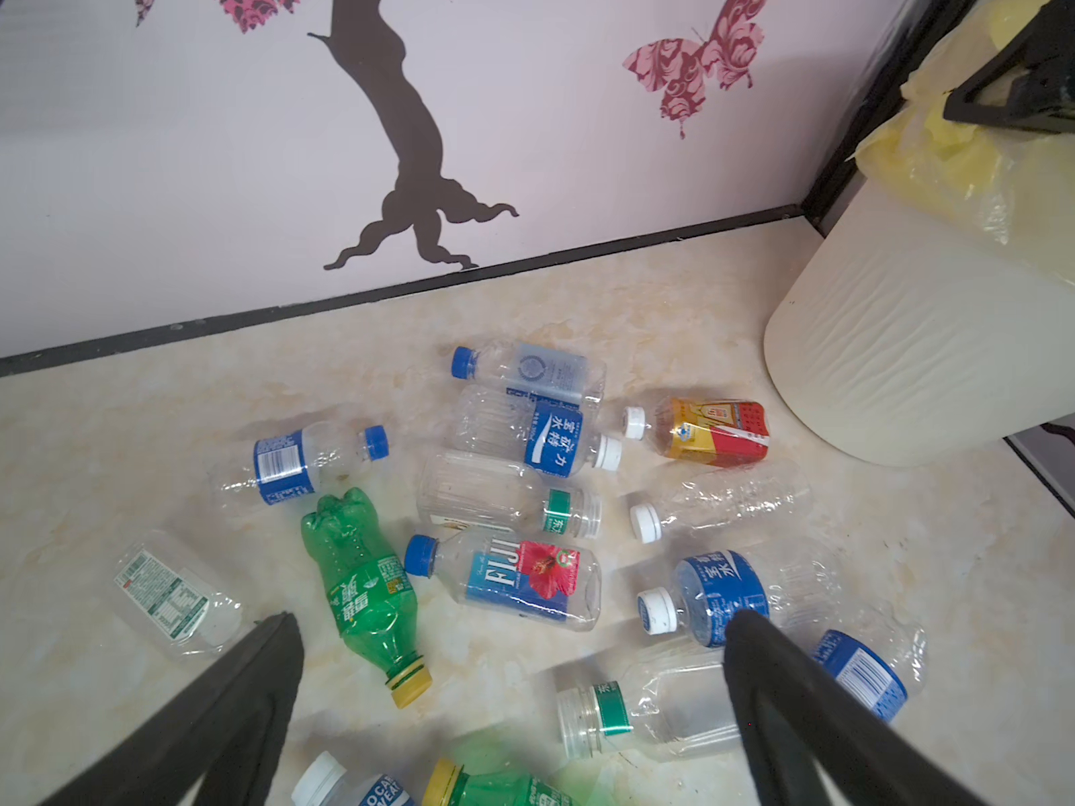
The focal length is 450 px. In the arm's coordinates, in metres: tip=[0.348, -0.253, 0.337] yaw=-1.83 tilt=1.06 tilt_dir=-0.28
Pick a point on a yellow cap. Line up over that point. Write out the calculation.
Yellow cap: at (443, 779)
Where the gripper would land: (494, 694)
Error right in the picture: about -0.035 m
Error up in the picture: about -0.045 m
Picture right, in the arm's axes = (cos(yaw), sin(yaw)) = (cos(-1.83), sin(-1.83)) = (-0.256, -0.967)
Picture up, in the arm's axes = (-sin(yaw), cos(yaw)) = (0.967, -0.256)
Move = error right * picture right + error up * picture up = -0.035 * (-0.256, -0.967) + (-0.045) * (0.967, -0.256) = (-0.035, 0.045) m
New position = tip + move = (0.348, -0.253) + (-0.035, 0.045) = (0.313, -0.208) m
Length of the move = sqrt((-0.035)^2 + 0.045^2) = 0.057 m
Already lined up (within 0.02 m)? 0.057 >= 0.02, so no
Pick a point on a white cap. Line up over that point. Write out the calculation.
White cap: at (658, 614)
Where the gripper would land: (494, 694)
Error right in the picture: about 0.129 m
Error up in the picture: about 0.047 m
Picture right, in the arm's axes = (cos(yaw), sin(yaw)) = (cos(-1.83), sin(-1.83)) = (-0.256, -0.967)
Picture up, in the arm's axes = (-sin(yaw), cos(yaw)) = (0.967, -0.256)
Move = error right * picture right + error up * picture up = 0.129 * (-0.256, -0.967) + 0.047 * (0.967, -0.256) = (0.012, -0.137) m
New position = tip + move = (0.348, -0.253) + (0.012, -0.137) = (0.360, -0.390) m
Length of the move = sqrt(0.012^2 + (-0.137)^2) = 0.138 m
Already lined up (within 0.02 m)? 0.138 >= 0.02, so no
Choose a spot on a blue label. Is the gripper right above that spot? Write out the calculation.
Blue label: at (846, 659)
Where the gripper would land: (494, 694)
Error right in the picture: about 0.264 m
Error up in the picture: about 0.015 m
Picture right, in the arm's axes = (cos(yaw), sin(yaw)) = (cos(-1.83), sin(-1.83)) = (-0.256, -0.967)
Picture up, in the arm's axes = (-sin(yaw), cos(yaw)) = (0.967, -0.256)
Move = error right * picture right + error up * picture up = 0.264 * (-0.256, -0.967) + 0.015 * (0.967, -0.256) = (-0.053, -0.259) m
New position = tip + move = (0.348, -0.253) + (-0.053, -0.259) = (0.295, -0.512) m
Length of the move = sqrt((-0.053)^2 + (-0.259)^2) = 0.264 m
Lined up (within 0.02 m)? 0.264 >= 0.02, so no
